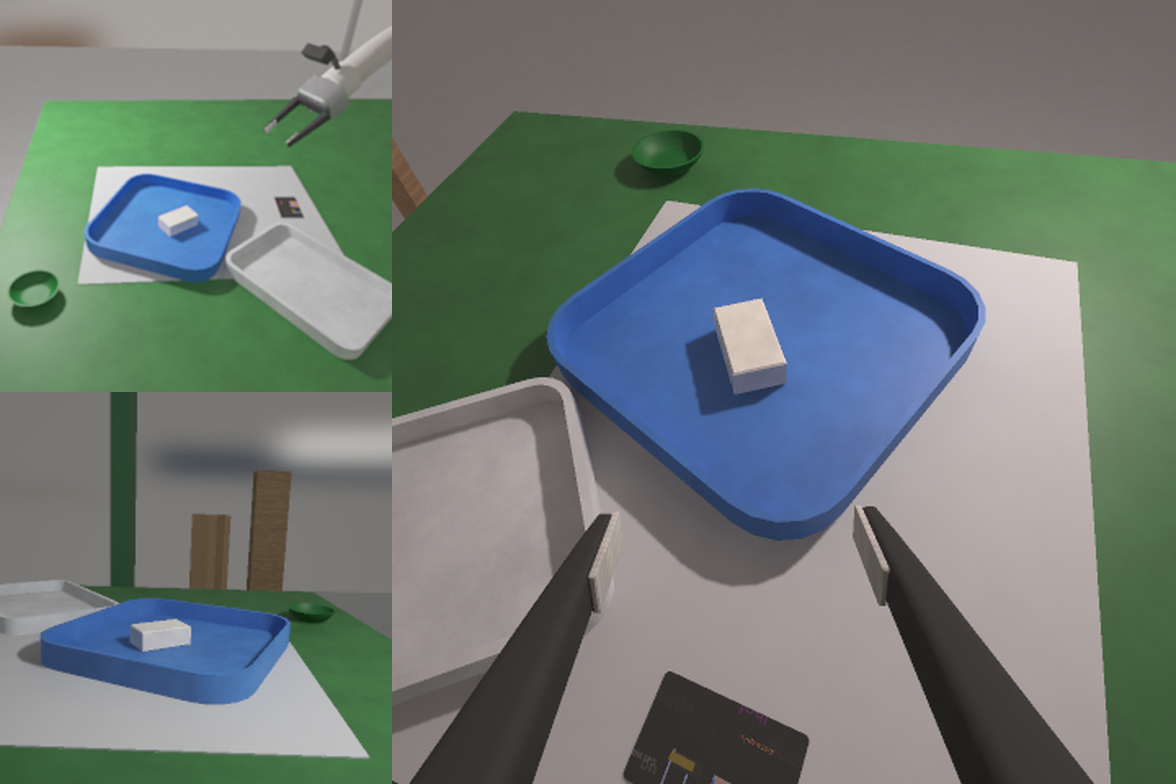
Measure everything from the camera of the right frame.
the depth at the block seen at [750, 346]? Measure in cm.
In this image, the depth of the block seen at [750, 346] is roughly 39.8 cm.
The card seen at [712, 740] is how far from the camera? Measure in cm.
The camera is separated from the card seen at [712, 740] by 27.4 cm.
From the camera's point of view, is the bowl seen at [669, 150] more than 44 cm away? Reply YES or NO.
YES
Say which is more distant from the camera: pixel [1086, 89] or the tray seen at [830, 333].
Between pixel [1086, 89] and the tray seen at [830, 333], the more distant from the lens is pixel [1086, 89].
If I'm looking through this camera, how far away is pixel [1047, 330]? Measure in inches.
Pixel [1047, 330] is at a depth of 17.9 in.
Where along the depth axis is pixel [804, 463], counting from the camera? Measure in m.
Pixel [804, 463] has a depth from the camera of 0.371 m.
